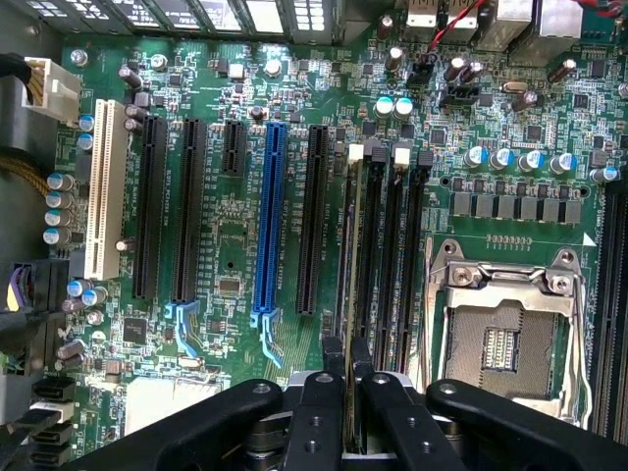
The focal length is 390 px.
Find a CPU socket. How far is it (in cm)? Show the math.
Location: (501, 339)
Edges: (421, 326), (583, 337)
Span in the image = √((583 - 421)² + (337 - 326)²) = 162 px
Real span ≈ 7.7 cm
Depth = focal length × real span / span in the image = 390 × 7.7 / 162 = 18.5 cm
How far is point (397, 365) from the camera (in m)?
0.185
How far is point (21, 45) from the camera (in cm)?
18.1
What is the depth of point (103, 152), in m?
0.181
